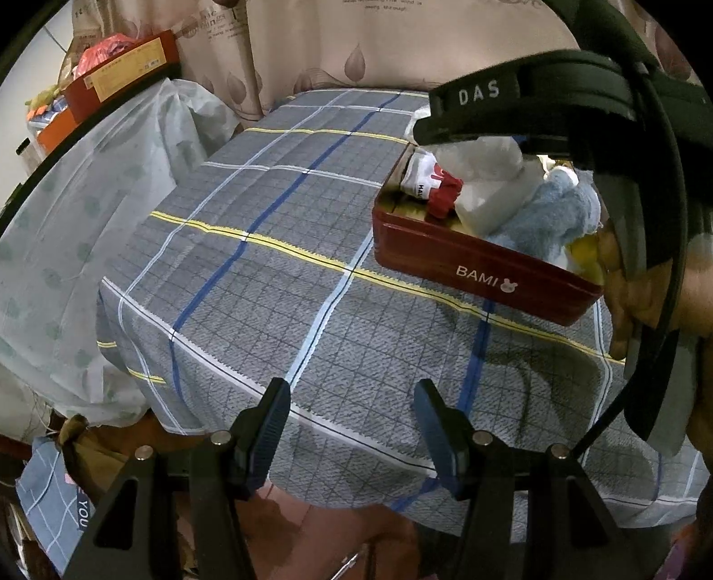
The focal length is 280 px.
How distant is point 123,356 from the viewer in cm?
24.9

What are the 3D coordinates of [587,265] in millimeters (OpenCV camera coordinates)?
(187, -23, 166)

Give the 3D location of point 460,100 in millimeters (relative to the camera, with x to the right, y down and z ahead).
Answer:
(37, -69, 78)

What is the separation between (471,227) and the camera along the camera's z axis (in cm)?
17.9

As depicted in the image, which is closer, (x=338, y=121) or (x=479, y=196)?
(x=479, y=196)

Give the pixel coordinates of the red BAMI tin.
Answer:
(482, 273)

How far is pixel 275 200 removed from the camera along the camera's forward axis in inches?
10.40

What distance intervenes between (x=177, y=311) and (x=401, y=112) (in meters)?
0.421

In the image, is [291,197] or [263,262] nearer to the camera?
[263,262]

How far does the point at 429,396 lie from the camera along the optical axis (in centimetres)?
10.0

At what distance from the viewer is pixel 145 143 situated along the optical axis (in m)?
0.508

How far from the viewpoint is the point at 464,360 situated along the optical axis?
158 millimetres

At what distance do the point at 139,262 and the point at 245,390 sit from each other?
0.698ft

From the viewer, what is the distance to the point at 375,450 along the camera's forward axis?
134mm

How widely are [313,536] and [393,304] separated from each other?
2.243 feet

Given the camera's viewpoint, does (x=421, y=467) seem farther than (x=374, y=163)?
No

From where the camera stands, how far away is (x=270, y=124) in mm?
399

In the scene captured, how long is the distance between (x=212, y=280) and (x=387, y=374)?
160 millimetres
